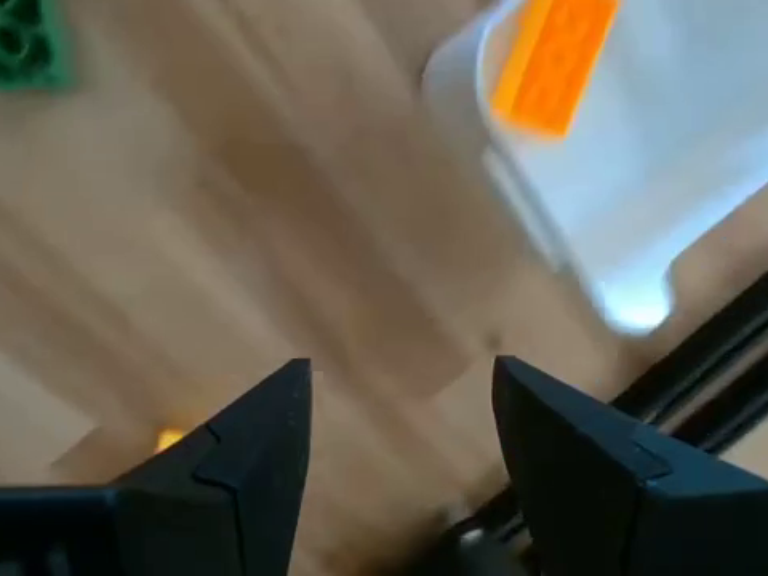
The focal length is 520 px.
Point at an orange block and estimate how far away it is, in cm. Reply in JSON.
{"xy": [557, 56], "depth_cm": 22.4}
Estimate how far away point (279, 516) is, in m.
0.078
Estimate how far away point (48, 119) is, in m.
0.211
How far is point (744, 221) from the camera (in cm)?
30.7
